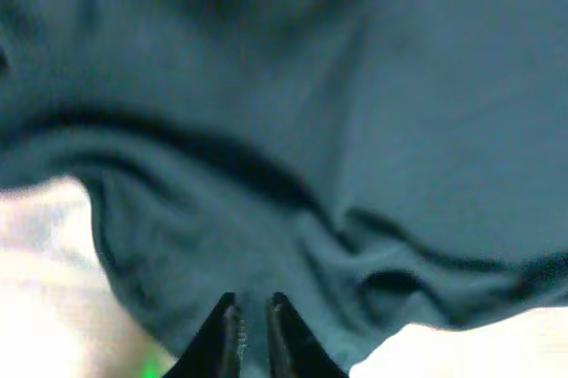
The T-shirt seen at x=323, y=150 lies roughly 14.1 cm from the fingertips.
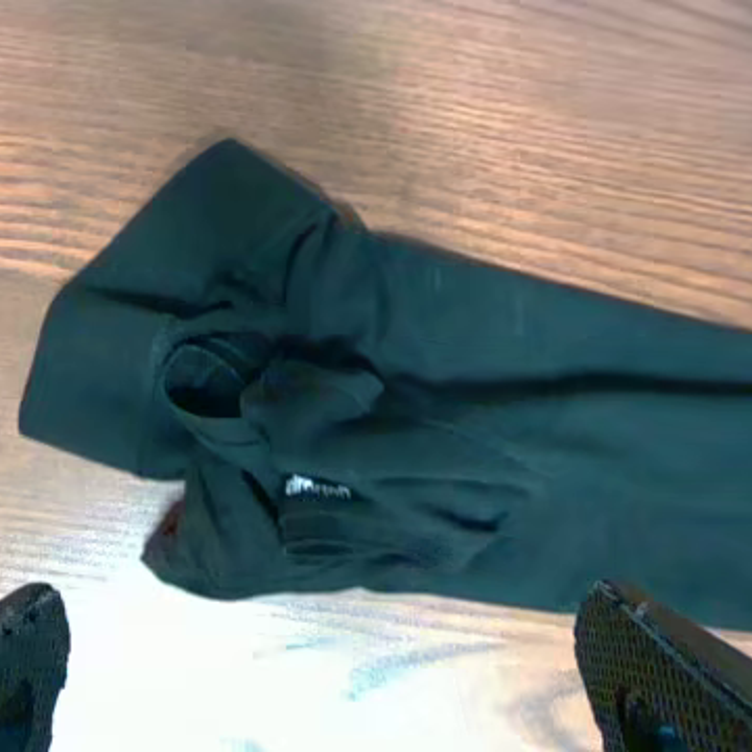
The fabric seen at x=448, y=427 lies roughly 28.9 cm from the fingertips.
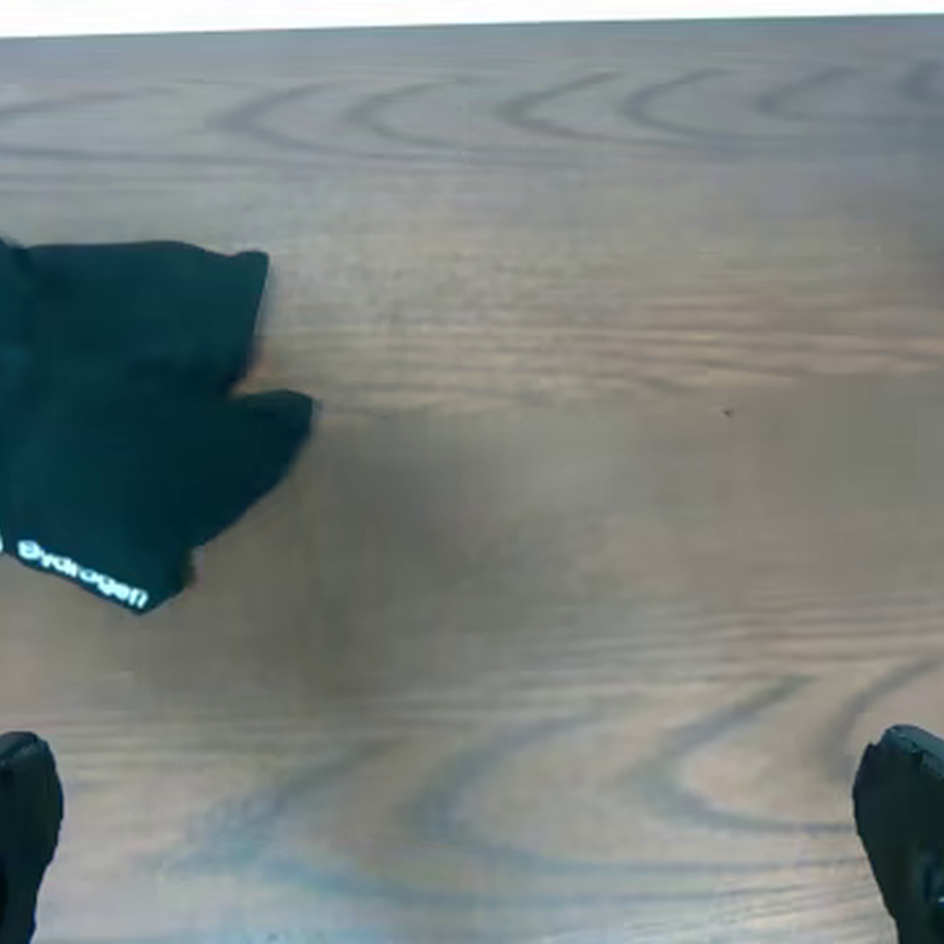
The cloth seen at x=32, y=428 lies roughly 38.1 cm from the fingertips.
